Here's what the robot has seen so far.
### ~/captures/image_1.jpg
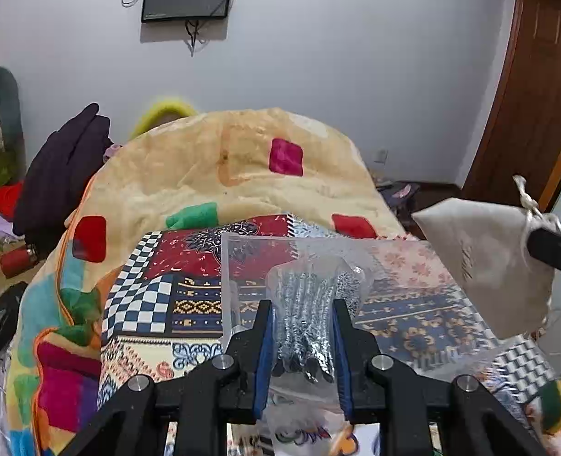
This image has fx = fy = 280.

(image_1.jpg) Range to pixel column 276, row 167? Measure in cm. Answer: 63.0 cm
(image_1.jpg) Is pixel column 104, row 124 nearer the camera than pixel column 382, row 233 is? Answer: No
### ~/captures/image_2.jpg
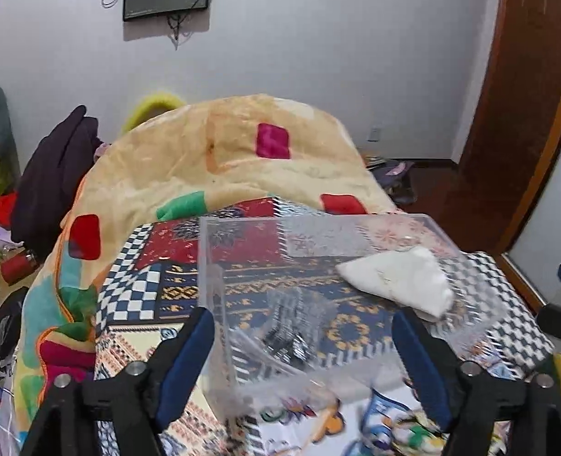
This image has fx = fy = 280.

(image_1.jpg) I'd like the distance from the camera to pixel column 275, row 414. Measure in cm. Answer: 18.6 cm
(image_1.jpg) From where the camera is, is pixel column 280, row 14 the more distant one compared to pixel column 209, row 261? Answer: Yes
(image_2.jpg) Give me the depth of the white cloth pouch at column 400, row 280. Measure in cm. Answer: 26.8 cm
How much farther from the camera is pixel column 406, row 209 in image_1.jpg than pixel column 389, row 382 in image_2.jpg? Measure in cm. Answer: 127.7 cm
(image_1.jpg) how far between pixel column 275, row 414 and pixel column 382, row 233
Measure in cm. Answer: 43.3 cm
